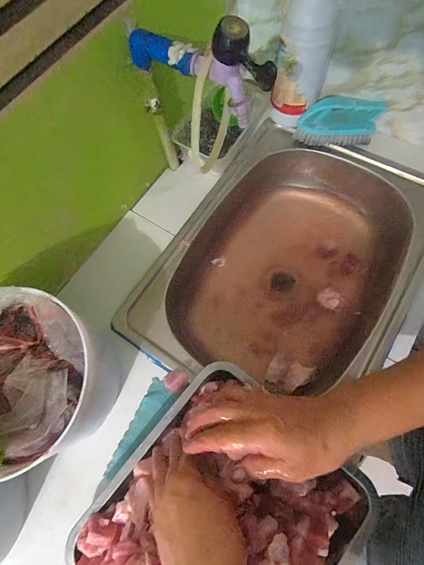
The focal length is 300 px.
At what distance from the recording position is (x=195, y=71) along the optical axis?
0.36m

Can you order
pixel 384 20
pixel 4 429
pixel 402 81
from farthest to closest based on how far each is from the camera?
pixel 402 81, pixel 384 20, pixel 4 429

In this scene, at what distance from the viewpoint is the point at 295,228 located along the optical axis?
2.070 feet

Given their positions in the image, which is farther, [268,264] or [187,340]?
[268,264]

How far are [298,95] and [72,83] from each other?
368 mm

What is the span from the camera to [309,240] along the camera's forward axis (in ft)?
2.03

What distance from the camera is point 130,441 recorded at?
16.53 inches

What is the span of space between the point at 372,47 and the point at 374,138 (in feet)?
0.46

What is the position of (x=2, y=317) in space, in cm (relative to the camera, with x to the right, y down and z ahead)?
(-27.5, 4.6, 39.3)

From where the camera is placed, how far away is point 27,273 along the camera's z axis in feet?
1.54

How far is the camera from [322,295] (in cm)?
57.8

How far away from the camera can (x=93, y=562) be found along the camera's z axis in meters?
0.35

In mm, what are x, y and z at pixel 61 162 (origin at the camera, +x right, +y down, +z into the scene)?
(-237, -188, 472)

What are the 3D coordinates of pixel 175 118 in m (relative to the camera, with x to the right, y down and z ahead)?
(-0.066, -0.299, 0.545)

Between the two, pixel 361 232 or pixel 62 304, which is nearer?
pixel 62 304

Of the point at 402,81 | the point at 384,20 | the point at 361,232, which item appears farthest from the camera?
the point at 361,232

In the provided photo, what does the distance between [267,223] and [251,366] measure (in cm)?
30.0

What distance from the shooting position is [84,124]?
17.95 inches

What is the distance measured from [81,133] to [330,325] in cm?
52.8

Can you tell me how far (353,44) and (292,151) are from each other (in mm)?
177

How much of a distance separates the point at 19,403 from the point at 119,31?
0.46m

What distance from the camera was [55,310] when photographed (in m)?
0.37

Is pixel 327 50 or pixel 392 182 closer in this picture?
pixel 327 50
